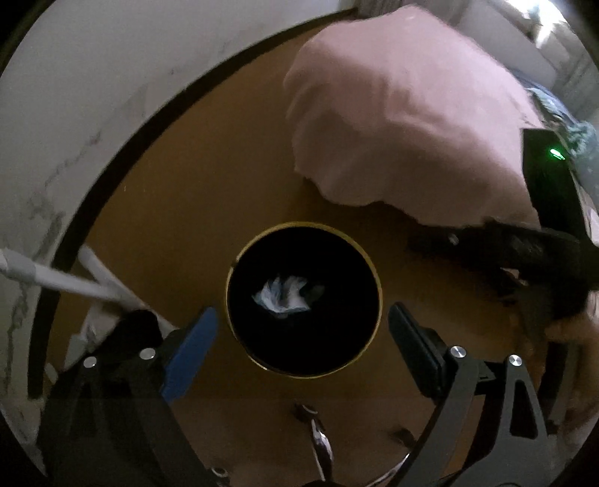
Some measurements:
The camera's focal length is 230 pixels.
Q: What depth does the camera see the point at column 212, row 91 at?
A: The range from the camera to the point at column 212, row 91 is 77.1 centimetres.
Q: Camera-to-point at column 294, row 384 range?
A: Measured from the camera, the point at column 294, row 384 is 50.7 centimetres away.
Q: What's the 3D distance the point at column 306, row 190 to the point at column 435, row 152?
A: The distance from the point at column 306, row 190 to the point at column 435, row 152 is 44.2 centimetres.
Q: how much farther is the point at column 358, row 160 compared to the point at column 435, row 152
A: The distance from the camera to the point at column 358, row 160 exceeds that to the point at column 435, row 152 by 8.3 centimetres.
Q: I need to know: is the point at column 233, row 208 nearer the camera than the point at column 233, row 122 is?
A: yes
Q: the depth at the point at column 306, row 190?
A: Looking through the camera, the point at column 306, row 190 is about 67.2 centimetres away.
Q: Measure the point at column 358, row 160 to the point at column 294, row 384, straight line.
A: The distance separating the point at column 358, row 160 and the point at column 294, row 384 is roughly 52.5 centimetres.
